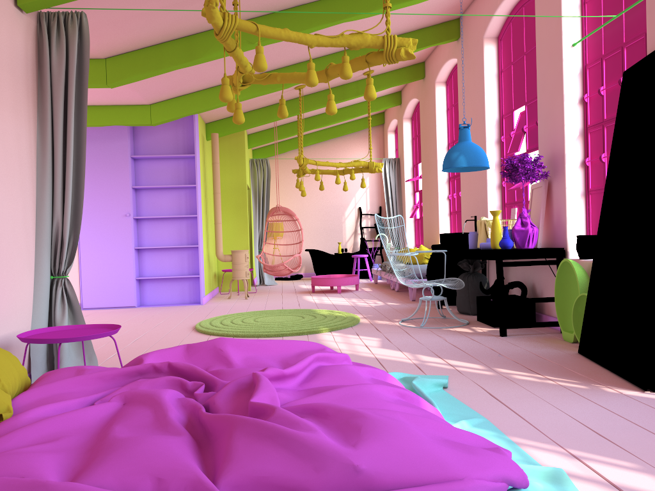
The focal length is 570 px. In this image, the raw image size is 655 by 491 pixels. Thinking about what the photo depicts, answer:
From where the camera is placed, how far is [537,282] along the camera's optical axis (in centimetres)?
604

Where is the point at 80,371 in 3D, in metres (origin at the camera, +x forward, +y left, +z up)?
(2.61, 1.13, -0.55)

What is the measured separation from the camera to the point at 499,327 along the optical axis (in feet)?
19.2

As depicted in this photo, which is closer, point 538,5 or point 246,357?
point 246,357

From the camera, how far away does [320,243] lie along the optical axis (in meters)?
14.4

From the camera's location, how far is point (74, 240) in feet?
14.2

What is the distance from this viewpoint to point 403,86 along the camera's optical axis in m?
12.0

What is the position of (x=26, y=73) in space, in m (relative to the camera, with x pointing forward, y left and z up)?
(4.08, 2.16, 1.29)

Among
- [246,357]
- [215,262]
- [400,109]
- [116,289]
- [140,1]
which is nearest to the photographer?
[246,357]

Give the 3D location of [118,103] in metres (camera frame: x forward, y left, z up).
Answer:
(7.84, 2.89, 2.05)

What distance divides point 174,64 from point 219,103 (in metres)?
2.04

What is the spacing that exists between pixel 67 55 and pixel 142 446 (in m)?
3.74

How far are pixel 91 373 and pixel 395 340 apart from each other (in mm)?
3386

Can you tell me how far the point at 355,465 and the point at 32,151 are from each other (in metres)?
3.65

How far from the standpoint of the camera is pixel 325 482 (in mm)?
1525

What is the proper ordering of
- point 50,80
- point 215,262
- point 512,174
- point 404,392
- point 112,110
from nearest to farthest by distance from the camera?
1. point 404,392
2. point 50,80
3. point 512,174
4. point 112,110
5. point 215,262

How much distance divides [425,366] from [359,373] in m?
1.70

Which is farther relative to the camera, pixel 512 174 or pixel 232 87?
pixel 512 174

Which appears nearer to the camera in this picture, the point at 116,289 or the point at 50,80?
the point at 50,80

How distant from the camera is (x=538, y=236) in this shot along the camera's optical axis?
566cm

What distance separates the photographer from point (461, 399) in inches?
132

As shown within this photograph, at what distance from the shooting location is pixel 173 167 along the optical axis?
9.00 metres

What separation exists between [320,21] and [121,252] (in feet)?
15.6
